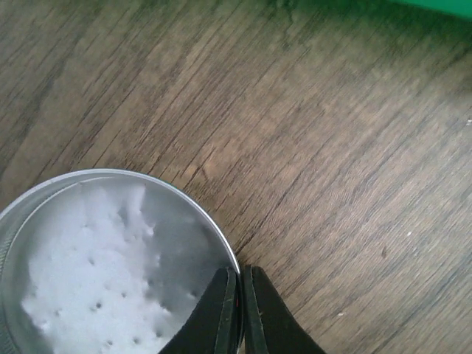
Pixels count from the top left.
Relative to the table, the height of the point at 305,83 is 0.0 cm.
